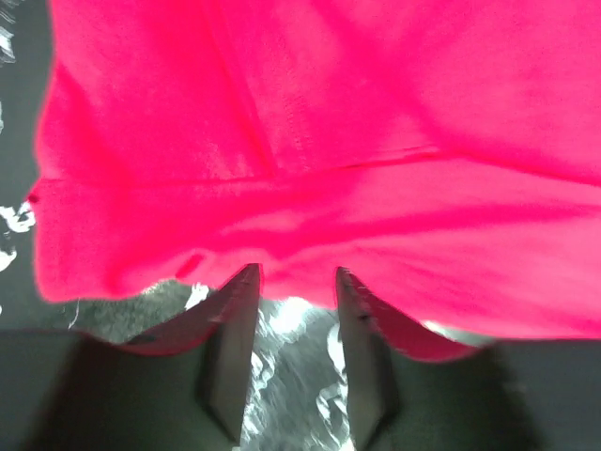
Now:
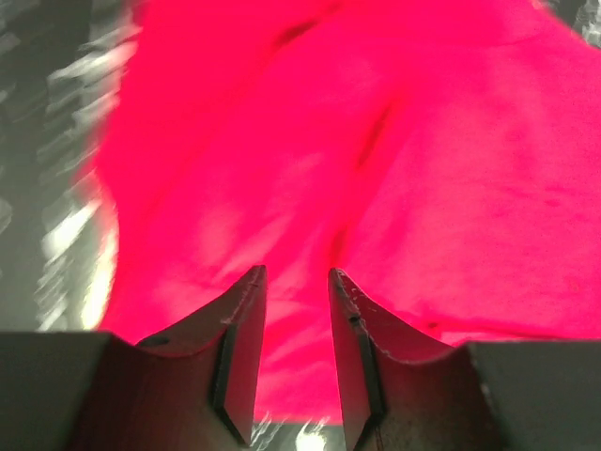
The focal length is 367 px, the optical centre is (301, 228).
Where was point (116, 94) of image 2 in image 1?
out of view
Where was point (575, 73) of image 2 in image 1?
out of view
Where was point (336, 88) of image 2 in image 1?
out of view
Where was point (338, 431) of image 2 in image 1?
hidden
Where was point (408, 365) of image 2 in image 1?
on the gripper
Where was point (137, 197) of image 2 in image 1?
out of view
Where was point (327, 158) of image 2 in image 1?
out of view
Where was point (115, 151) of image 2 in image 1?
out of view
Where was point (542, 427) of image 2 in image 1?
on the gripper
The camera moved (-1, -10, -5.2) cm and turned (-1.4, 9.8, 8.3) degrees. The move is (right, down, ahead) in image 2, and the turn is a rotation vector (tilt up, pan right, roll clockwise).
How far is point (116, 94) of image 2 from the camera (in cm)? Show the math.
In image 1: out of view, so can't triangulate
Estimated depth ≈ 19.5 cm
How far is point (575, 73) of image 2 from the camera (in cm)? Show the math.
In image 1: out of view, so can't triangulate
Estimated depth ≈ 24.9 cm
